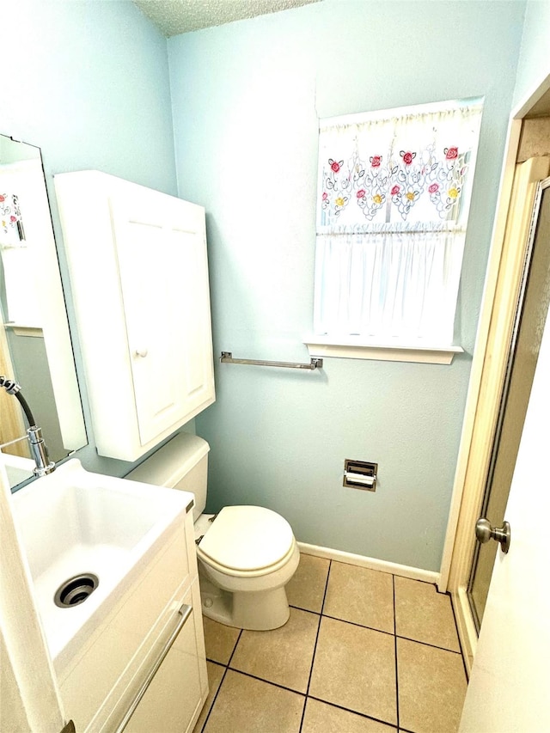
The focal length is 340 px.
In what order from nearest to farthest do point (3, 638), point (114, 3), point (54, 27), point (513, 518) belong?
point (3, 638)
point (513, 518)
point (54, 27)
point (114, 3)

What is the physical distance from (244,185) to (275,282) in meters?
0.44

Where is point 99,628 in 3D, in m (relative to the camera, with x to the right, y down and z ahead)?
(-0.37, 0.55, 0.72)

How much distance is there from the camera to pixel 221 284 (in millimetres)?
1672

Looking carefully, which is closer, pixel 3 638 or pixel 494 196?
pixel 3 638

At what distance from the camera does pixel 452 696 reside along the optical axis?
4.21 feet

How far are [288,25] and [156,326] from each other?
4.13 feet

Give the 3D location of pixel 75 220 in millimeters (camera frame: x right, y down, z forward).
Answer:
(-619, -453, 1067)

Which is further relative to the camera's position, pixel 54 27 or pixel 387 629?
pixel 387 629

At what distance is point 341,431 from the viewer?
168 cm

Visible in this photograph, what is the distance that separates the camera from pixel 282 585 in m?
1.41

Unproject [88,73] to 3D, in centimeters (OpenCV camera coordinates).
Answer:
(-61, -96, 113)

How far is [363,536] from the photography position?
5.93 feet

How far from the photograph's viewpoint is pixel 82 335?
1.18m

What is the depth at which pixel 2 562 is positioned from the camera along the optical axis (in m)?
0.28

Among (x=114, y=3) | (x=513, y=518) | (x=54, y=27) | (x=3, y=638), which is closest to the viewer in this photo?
(x=3, y=638)

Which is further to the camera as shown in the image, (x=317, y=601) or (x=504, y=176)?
(x=317, y=601)

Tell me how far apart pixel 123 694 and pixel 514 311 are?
1637 mm

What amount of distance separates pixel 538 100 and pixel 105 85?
54.5 inches

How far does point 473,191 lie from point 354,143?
0.49 m

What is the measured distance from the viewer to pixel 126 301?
1.12 meters

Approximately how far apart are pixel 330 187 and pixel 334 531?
1.68 m

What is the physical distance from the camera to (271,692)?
131 centimetres
